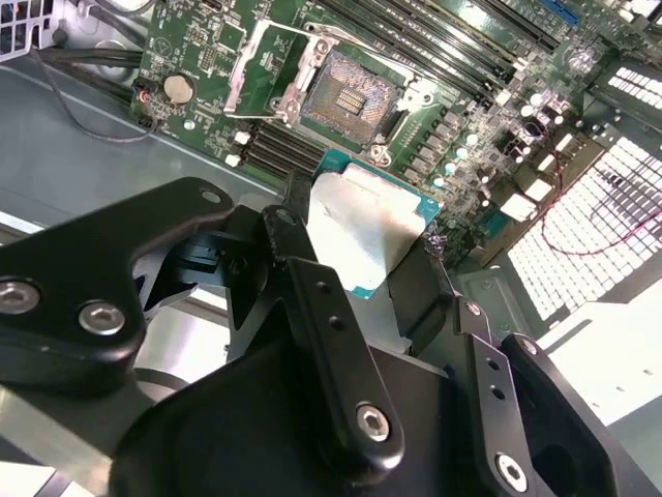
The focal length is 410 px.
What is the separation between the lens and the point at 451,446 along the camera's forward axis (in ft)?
0.246

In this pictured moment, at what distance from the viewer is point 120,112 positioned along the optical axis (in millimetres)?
307

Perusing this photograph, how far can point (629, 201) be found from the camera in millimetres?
245

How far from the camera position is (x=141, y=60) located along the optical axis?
0.295 m

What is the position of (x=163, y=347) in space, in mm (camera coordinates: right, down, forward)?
(-159, 97, 390)

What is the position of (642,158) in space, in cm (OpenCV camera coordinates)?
(19.3, -5.4, 24.9)

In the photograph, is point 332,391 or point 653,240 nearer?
point 332,391

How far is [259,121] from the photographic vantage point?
1.002 feet

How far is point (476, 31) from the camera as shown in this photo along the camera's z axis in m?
0.267

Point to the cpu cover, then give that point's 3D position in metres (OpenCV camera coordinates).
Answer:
(267, 64), at (-0.043, -0.126, 0.284)

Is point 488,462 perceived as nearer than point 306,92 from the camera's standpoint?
Yes

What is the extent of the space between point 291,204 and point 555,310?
21.5cm

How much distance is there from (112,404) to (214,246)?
4.9 centimetres

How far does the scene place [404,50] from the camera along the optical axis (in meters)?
0.274

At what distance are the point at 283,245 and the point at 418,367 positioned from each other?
4.3 centimetres

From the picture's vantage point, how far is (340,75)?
284 mm

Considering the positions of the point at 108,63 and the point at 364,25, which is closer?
the point at 364,25

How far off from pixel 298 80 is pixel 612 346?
0.471 metres
